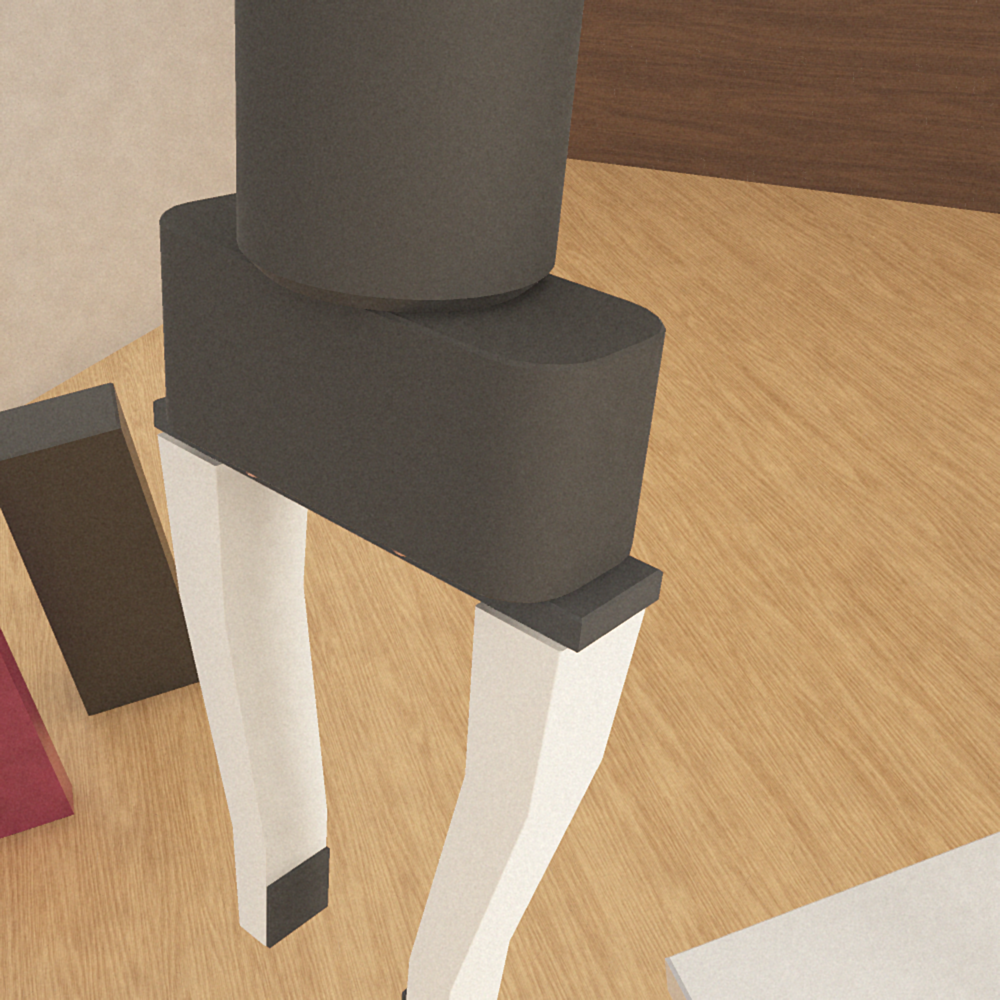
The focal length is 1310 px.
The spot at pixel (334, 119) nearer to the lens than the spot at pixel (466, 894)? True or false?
True

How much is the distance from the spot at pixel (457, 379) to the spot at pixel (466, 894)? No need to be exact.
Roughly 10 cm

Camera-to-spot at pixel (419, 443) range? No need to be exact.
Roughly 19 cm

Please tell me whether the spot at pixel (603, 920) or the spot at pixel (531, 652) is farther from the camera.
The spot at pixel (603, 920)

